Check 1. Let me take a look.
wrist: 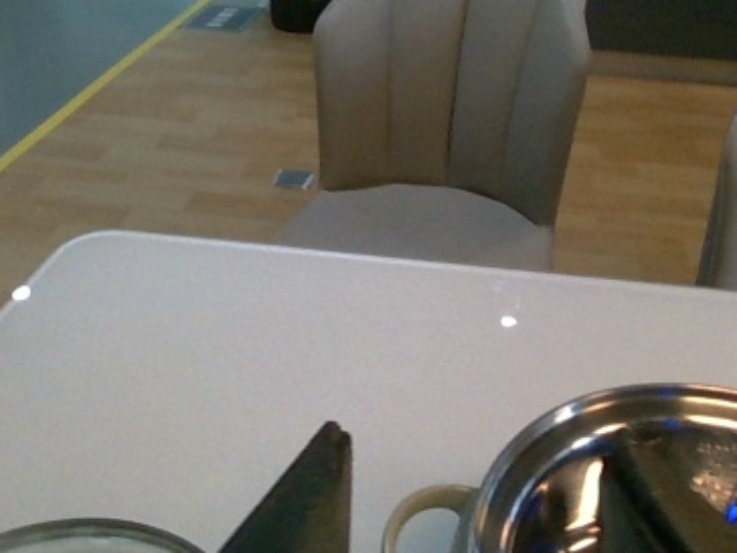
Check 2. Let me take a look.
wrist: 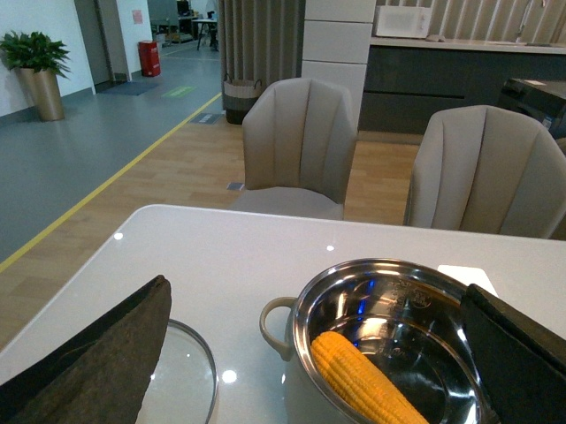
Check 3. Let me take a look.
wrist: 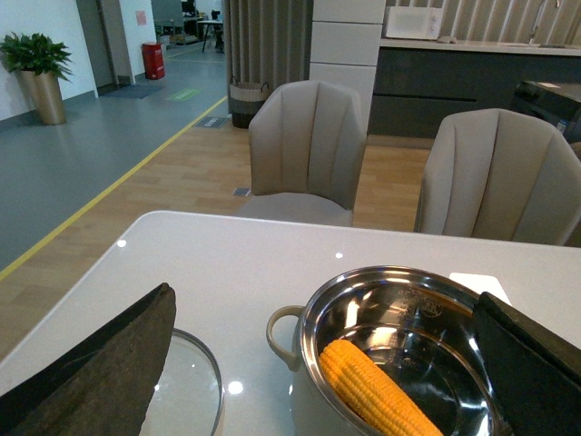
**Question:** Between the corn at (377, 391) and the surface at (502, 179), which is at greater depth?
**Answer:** The surface at (502, 179).

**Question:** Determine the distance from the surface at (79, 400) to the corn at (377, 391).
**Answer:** About 0.328 m.

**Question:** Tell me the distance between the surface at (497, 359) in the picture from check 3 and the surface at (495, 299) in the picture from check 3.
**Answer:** About 0.015 m.

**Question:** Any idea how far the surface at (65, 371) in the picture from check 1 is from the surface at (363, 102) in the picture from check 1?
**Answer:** About 0.918 m.

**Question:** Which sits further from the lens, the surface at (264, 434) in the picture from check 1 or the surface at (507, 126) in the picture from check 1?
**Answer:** The surface at (507, 126) in the picture from check 1.

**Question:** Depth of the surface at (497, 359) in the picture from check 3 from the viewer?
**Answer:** About 0.089 m.

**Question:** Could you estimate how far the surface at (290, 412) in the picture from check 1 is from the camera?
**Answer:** About 0.613 m.

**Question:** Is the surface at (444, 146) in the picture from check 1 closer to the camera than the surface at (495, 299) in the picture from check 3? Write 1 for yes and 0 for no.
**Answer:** 0

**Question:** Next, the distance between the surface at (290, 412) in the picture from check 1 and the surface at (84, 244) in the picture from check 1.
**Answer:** About 0.326 m.

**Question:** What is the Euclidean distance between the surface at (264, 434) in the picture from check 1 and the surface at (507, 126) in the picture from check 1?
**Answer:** About 0.964 m.

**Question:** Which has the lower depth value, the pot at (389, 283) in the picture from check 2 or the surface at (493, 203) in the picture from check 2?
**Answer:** The pot at (389, 283) in the picture from check 2.

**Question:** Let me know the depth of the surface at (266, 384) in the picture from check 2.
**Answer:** About 0.461 m.

